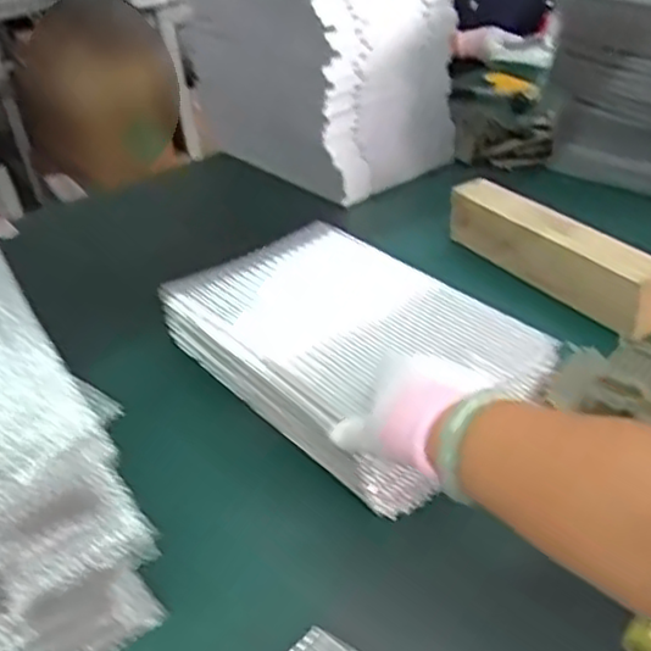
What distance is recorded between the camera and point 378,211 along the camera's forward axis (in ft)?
3.48

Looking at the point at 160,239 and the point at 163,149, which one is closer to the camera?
the point at 160,239

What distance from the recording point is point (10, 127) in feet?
8.90

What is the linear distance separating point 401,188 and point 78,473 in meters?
0.74

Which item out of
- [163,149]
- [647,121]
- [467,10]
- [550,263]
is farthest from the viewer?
[163,149]

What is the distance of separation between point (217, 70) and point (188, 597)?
2.970 feet

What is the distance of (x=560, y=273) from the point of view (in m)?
0.79

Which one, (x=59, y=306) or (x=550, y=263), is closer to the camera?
(x=550, y=263)

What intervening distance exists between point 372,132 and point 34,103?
6.410 ft

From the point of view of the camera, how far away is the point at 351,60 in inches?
38.43

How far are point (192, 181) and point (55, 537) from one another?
0.73 metres

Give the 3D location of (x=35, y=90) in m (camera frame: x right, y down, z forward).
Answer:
(-0.909, -0.737, 2.592)

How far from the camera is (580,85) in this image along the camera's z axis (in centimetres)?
102.1

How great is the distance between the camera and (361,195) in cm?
106.1

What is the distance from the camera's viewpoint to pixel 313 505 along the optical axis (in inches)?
23.12

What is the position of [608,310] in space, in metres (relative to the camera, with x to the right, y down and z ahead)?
(0.273, -0.015, 0.755)

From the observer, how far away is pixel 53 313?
1086 millimetres

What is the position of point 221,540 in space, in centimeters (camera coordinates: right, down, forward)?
(-7.4, 15.2, 56.0)

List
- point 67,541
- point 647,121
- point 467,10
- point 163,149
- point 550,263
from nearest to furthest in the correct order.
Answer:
point 67,541, point 550,263, point 647,121, point 467,10, point 163,149

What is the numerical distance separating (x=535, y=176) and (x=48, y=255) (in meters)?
0.67

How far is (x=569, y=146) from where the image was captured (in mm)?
1059

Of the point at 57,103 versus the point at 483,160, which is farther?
the point at 57,103

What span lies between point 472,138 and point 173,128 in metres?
1.51
